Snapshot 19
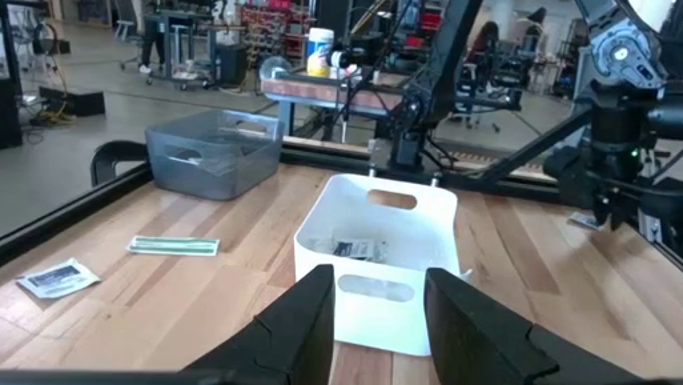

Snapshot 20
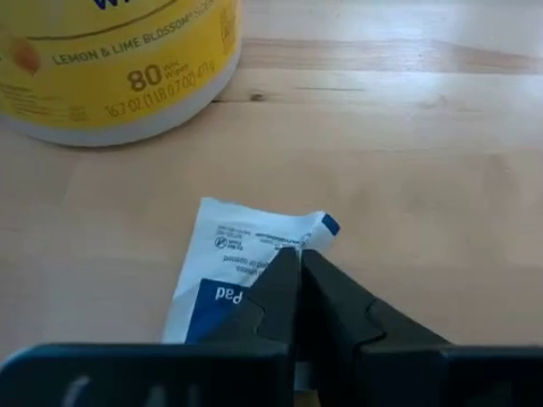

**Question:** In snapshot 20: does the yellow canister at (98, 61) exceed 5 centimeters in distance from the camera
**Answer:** Yes.

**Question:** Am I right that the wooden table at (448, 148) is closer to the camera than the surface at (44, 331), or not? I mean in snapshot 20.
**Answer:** No.

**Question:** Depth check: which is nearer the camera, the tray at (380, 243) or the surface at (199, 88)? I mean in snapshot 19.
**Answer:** The tray at (380, 243).

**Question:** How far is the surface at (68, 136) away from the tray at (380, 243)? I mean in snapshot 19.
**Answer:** 386.2 centimeters.

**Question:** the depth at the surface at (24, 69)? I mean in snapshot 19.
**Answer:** 412.3 centimeters.

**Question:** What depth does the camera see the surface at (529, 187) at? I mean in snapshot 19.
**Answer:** 73.6 centimeters.

